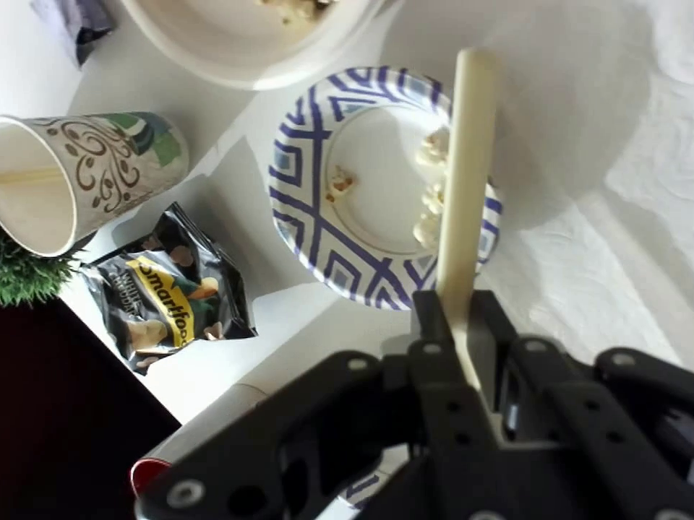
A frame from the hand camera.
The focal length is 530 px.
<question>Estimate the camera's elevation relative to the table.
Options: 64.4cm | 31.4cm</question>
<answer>31.4cm</answer>
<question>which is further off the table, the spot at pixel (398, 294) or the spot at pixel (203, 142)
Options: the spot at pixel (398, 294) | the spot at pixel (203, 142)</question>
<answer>the spot at pixel (398, 294)</answer>
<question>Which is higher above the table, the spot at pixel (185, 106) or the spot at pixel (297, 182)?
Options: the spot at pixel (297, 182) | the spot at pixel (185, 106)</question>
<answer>the spot at pixel (297, 182)</answer>
